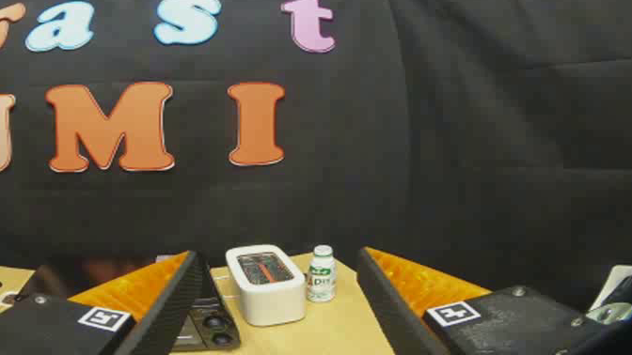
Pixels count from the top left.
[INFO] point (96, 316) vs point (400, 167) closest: Point (96, 316).
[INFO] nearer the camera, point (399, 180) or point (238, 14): Point (238, 14).
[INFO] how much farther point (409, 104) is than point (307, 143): 0.334 m.
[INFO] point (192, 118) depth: 0.890 m.
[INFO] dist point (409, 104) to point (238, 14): 0.940 m.
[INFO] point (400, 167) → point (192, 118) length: 0.912 m.
